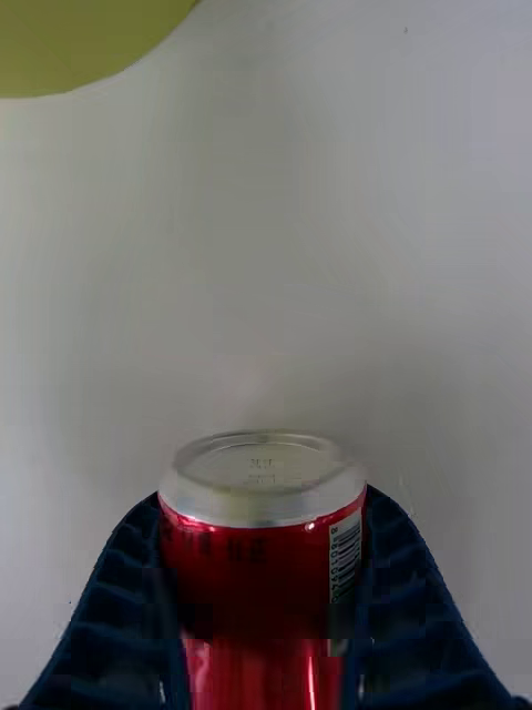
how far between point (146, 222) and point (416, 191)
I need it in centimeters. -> Approx. 8.6 centimeters.
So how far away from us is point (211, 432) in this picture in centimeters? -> Approx. 14.5 centimeters.
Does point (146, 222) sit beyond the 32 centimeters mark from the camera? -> No.
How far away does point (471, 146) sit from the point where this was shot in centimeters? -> Approx. 13.2 centimeters.
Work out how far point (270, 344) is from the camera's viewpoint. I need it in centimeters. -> Approx. 14.1 centimeters.
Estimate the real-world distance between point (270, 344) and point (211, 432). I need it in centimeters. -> Approx. 3.5 centimeters.
